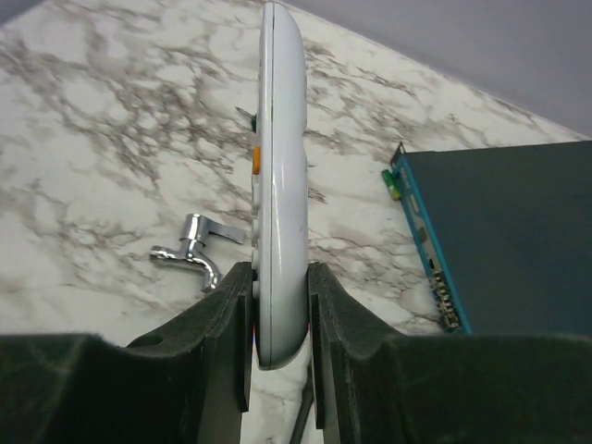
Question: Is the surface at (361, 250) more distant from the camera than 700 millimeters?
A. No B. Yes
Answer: A. No

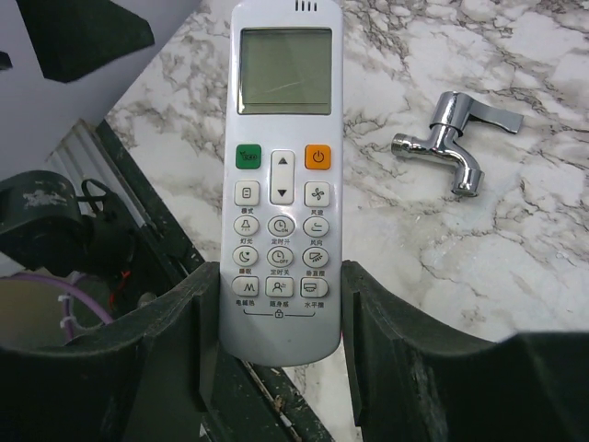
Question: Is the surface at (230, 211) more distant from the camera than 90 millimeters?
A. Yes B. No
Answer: A. Yes

